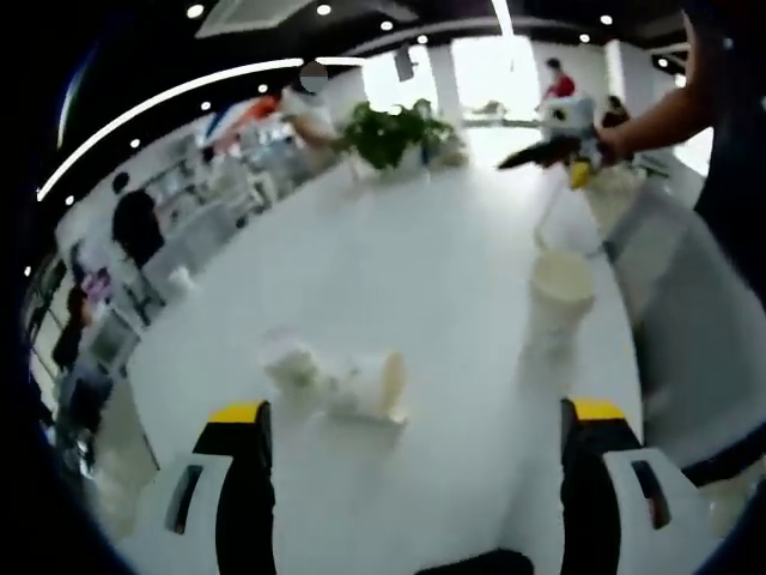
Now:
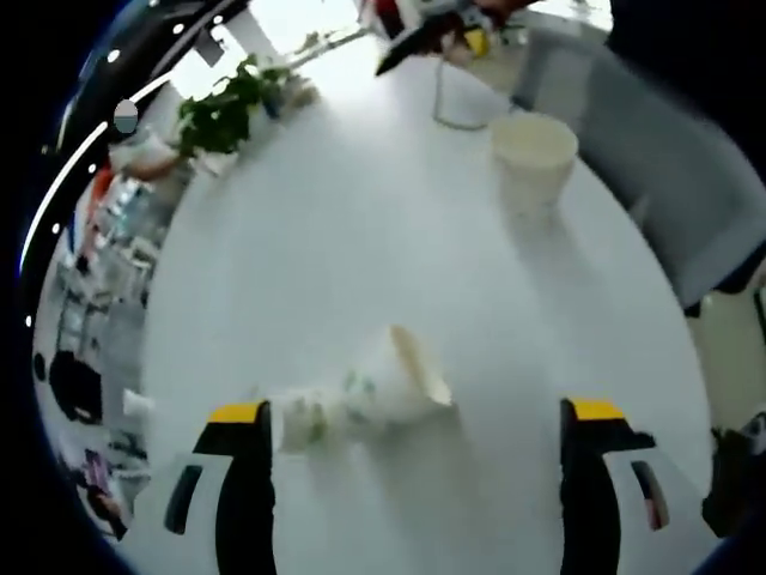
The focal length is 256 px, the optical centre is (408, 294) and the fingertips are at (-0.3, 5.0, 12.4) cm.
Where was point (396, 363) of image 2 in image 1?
[381, 375]
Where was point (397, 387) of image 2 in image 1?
[372, 391]
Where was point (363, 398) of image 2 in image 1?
[345, 376]
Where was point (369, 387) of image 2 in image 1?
[353, 372]
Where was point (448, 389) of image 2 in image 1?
[405, 412]
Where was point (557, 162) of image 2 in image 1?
[570, 298]
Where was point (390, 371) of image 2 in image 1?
[374, 377]
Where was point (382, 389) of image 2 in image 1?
[361, 381]
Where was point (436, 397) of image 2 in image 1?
[393, 418]
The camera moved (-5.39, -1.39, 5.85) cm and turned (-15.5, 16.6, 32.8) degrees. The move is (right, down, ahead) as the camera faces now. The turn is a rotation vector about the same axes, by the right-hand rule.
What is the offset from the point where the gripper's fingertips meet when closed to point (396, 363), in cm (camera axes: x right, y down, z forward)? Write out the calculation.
Match in image 1: (381, 375)
Lens distortion: small
Corrected for the turn = (381, 375) rotated by (15.5, -16.6, -32.8) degrees = (339, 331)
Shift in x = 339 - 396 = -57 px
Pixels from centre = 339 - 408 = -69 px
Depth = (focal length * move right - pixels from centre * move ahead) / shift = (256 * (-5.39) - (-69) * 5.85) / (-57) = (-1379.84 - (-403.65)) / (-57) = -976.19 / (-57) = 17.1 cm
Right of the camera ~ -0.8 cm
Down from the camera ~ 4.8 cm
From the fingertips = (right, down, depth) - fingertips = (-0.8, 4.8, 17.1) - (-0.3, 5.0, 12.4) = (-0.5, -0.2, 4.7) cm
If I closed now, would that point be between the fingertips? no
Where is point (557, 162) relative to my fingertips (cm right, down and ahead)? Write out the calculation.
Match in image 1: (570, 298)
Lens distortion: too large to triangulate
Estimated depth ~ 13.8 cm
Right of the camera ~ 10.3 cm
Down from the camera ~ -9.2 cm
From the fingertips = (right, down, depth) - fingertips = (10.3, -9.2, 13.8) - (-0.3, 5.0, 12.4) = (10.6, -14.2, 1.4) cm
If I closed now, would that point be between the fingertips? no
